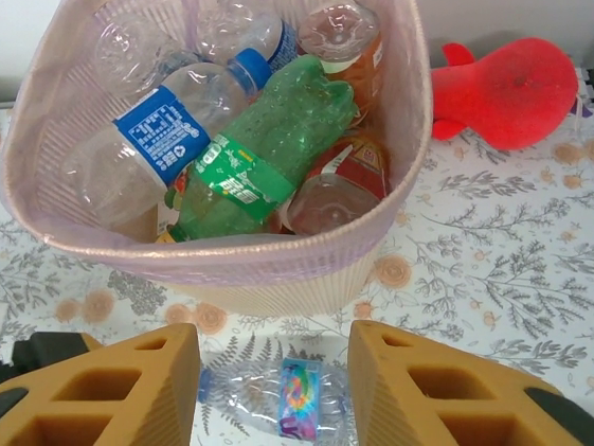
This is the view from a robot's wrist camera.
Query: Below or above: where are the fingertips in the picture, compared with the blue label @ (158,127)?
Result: below
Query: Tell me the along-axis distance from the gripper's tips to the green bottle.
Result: 6.3 inches
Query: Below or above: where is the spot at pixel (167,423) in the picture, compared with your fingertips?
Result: below
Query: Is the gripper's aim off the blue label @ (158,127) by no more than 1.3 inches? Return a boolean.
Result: false
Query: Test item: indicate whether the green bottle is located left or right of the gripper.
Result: left
